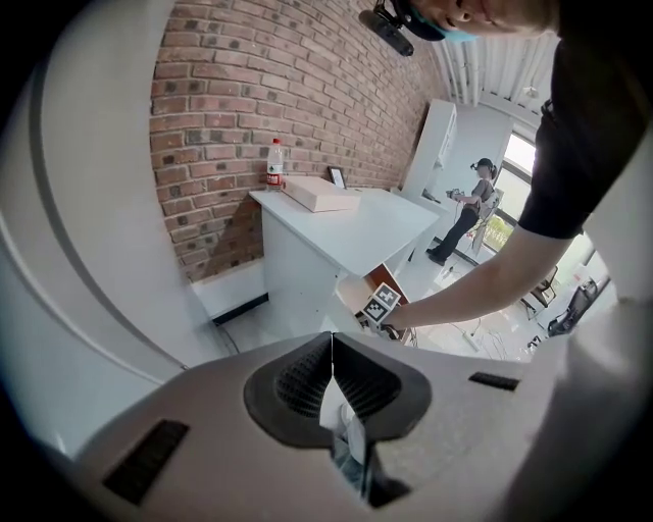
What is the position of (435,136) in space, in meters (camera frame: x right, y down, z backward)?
(1.169, -1.345, -1.197)

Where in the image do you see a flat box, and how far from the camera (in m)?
(318, 193), 0.535 m

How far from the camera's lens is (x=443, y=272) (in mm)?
1947

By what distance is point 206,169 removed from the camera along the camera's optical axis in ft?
1.43

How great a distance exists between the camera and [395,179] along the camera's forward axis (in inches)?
62.42

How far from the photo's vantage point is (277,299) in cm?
87.3

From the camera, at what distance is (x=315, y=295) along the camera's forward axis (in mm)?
521

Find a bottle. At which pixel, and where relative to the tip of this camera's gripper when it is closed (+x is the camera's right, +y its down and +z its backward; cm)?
(273, 164), offset (-23.3, -44.8, -45.2)

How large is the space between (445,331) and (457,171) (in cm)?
255.7

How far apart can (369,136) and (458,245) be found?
2.72m

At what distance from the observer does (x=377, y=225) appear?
582mm

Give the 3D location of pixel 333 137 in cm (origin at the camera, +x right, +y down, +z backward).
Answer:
(3.0, -69.7, -74.0)

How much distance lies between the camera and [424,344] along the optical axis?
106.3 centimetres

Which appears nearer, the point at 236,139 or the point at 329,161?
the point at 236,139

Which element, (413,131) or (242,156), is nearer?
(242,156)

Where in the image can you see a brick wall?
[256,93]

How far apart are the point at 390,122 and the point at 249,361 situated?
1.58 m

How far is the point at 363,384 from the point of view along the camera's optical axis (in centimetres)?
6.9

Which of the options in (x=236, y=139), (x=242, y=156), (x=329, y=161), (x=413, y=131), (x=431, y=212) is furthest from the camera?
(x=413, y=131)

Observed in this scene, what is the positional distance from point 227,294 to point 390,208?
3.511ft
